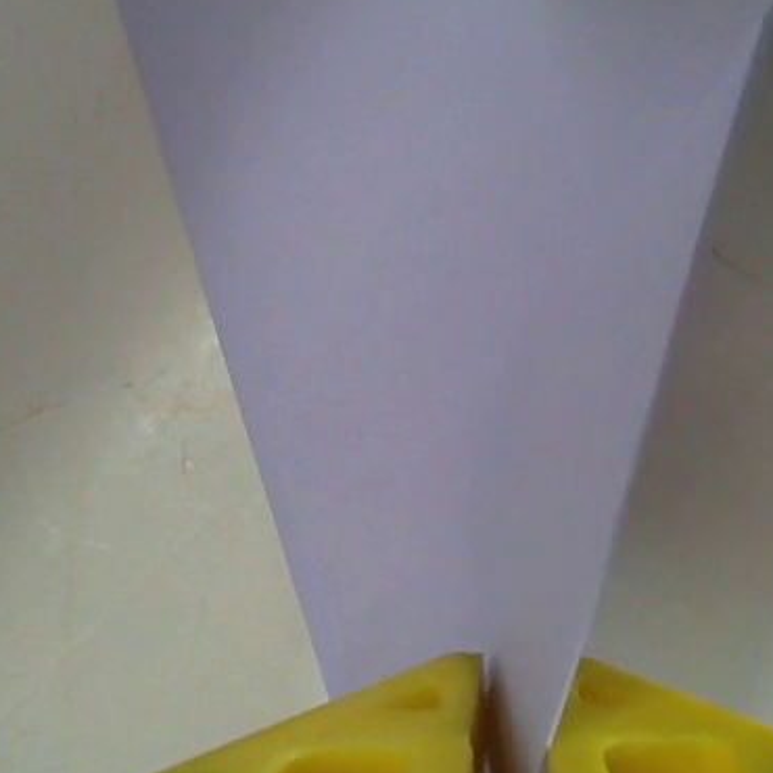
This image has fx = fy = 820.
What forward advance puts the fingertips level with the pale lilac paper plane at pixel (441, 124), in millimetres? ~50 millimetres
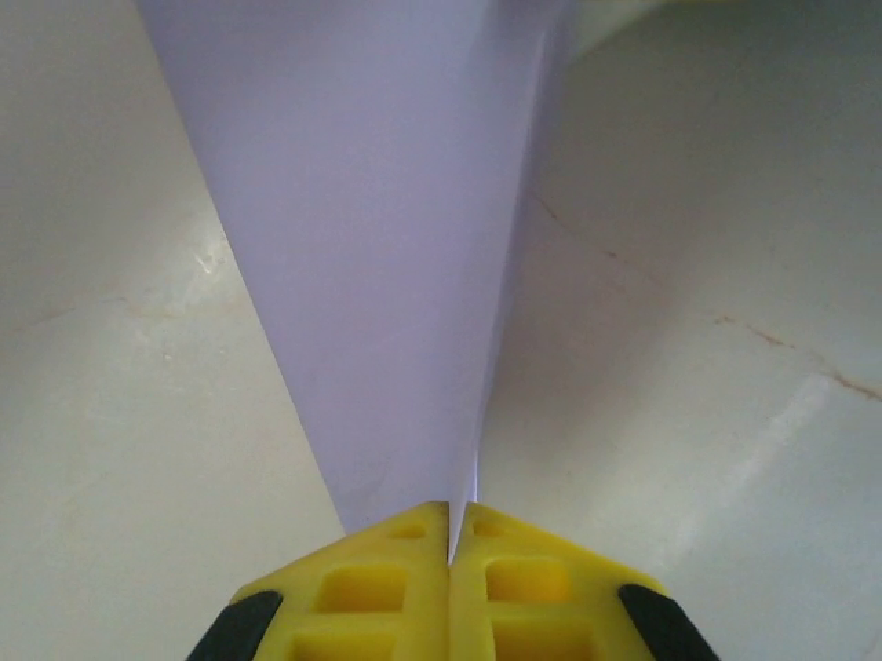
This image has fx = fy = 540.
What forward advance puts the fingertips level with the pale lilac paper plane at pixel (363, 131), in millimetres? ~52 millimetres
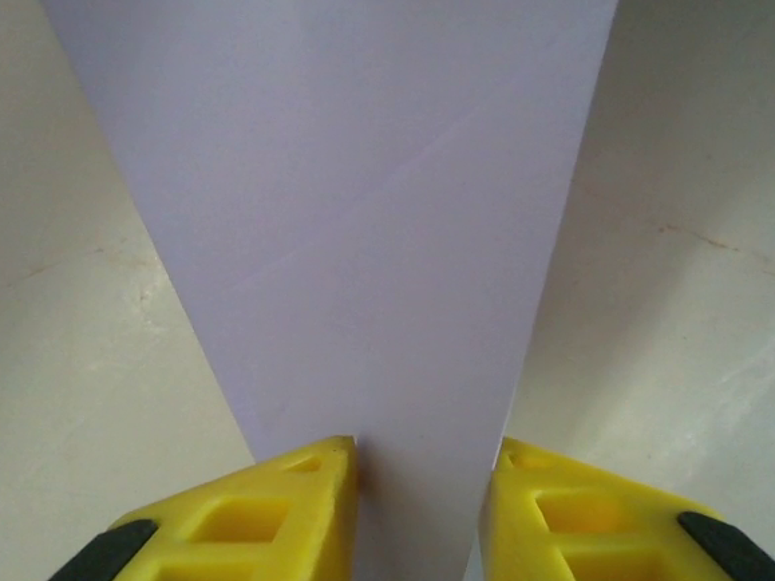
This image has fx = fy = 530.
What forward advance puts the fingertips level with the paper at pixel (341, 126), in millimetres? ~45 millimetres
